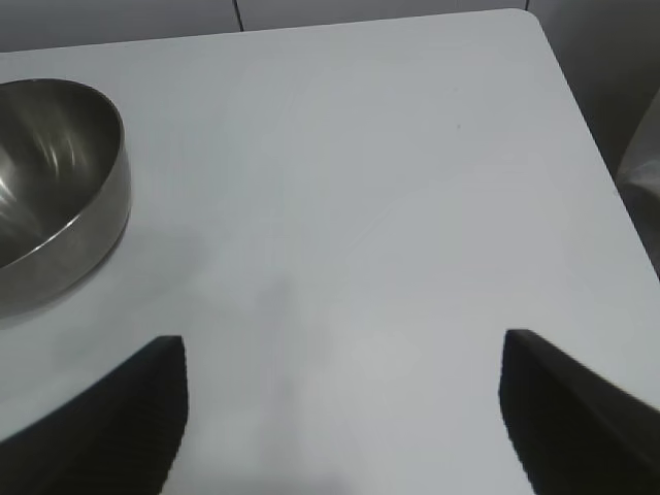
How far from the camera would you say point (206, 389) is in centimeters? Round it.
About 35 centimeters.
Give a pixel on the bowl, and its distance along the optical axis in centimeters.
(52, 186), 48 centimeters
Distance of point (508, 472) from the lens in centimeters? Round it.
About 31 centimeters.
